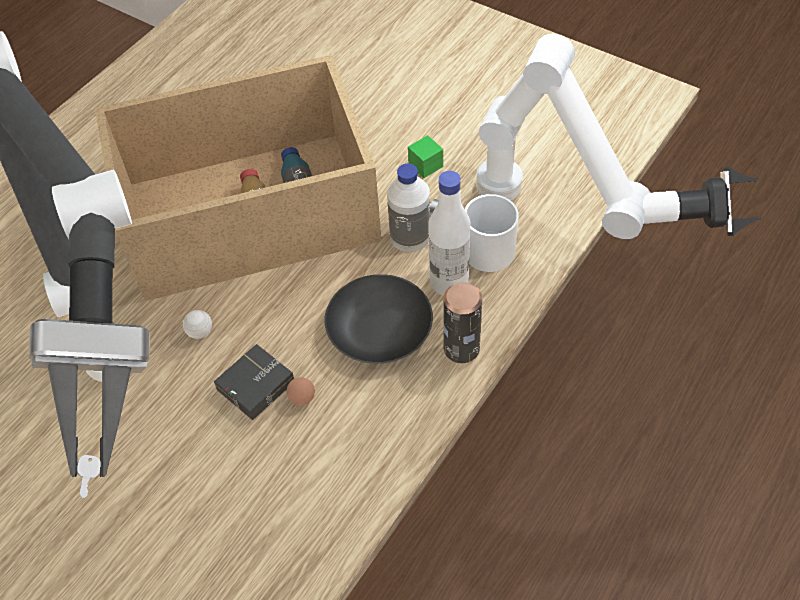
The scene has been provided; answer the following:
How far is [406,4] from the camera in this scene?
1939 mm

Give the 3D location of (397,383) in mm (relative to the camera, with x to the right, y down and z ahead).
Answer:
(-4, 120, 1443)

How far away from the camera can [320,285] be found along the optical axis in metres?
1.55

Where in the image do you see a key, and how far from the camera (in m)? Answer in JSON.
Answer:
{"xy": [87, 471], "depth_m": 0.989}

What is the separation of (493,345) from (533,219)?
0.827ft

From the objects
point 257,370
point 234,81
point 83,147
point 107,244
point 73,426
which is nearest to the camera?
point 73,426

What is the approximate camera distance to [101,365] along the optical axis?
1.02 metres

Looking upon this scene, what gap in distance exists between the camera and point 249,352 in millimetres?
1451

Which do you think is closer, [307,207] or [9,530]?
[9,530]

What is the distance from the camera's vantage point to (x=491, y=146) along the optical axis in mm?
1541

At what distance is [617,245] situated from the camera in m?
2.62

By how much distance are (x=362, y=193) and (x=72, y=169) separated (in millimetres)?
514

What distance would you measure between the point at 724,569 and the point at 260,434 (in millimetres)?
1186

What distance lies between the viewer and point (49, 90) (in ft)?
10.01

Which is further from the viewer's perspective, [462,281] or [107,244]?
[462,281]

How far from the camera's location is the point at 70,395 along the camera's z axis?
1.00 metres

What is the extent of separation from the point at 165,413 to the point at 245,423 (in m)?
0.12

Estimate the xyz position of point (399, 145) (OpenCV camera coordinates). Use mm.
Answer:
(-1, -265, 1719)
